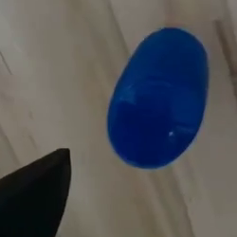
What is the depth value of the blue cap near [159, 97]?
Approximately 12.1 centimetres.

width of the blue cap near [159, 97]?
Somewhere near 3.9 centimetres.

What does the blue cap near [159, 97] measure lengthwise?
It comes to about 6.3 centimetres.

